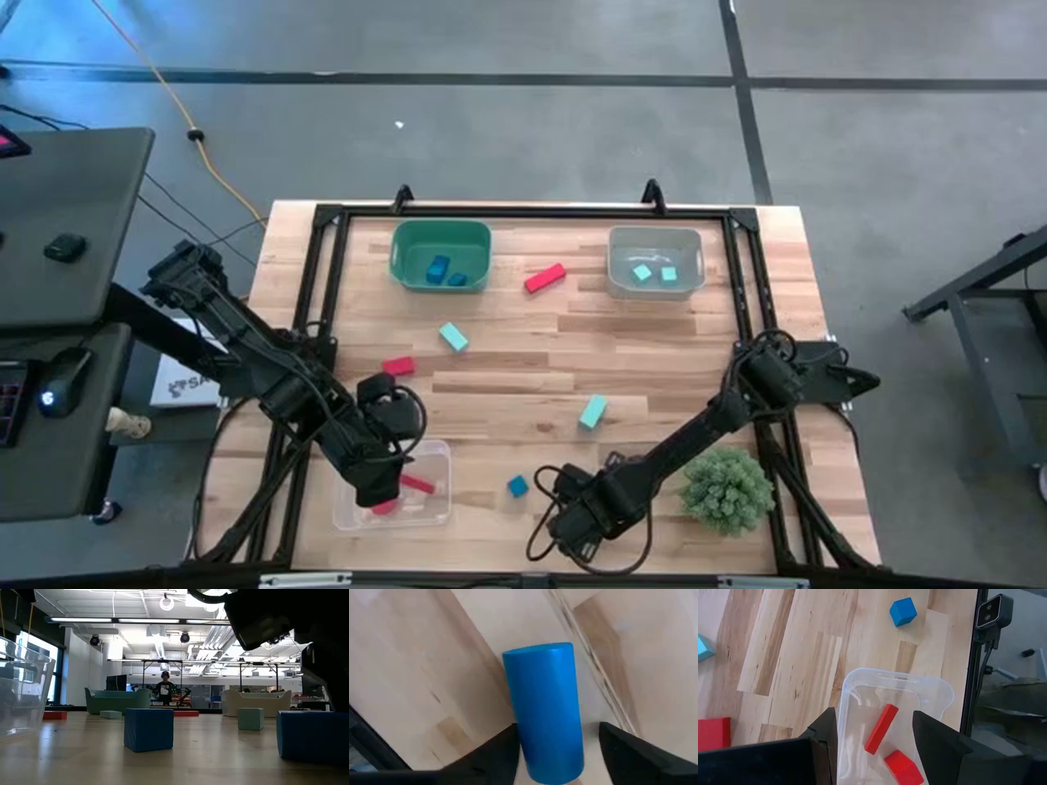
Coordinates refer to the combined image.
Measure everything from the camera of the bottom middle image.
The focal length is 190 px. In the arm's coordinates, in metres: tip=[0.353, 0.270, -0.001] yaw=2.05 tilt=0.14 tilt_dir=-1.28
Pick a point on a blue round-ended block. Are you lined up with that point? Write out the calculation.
Blue round-ended block: at (546, 708)
Going straight down, the gripper lands at: (562, 729)
Error right in the image ≈ -0.006 m
Error up in the image ≈ 0.023 m
Image right, in the arm's axes = (cos(yaw), sin(yaw)) = (cos(2.05), sin(2.05)) = (-0.461, 0.887)
Image up, in the arm's axes = (-sin(yaw), cos(yaw)) = (-0.887, -0.461)
Move = error right × image right + error up × image up = -0.006 × (-0.461, 0.887) + 0.023 × (-0.887, -0.461) = (-0.018, -0.016) m
New position = tip + move = (0.353, 0.270) + (-0.018, -0.016) = (0.335, 0.254) m
Length of the move = √((-0.018)² + (-0.016)²) = 0.024 m
Lined up (within 0.02 m)? 0.024 ≥ 0.02, so no
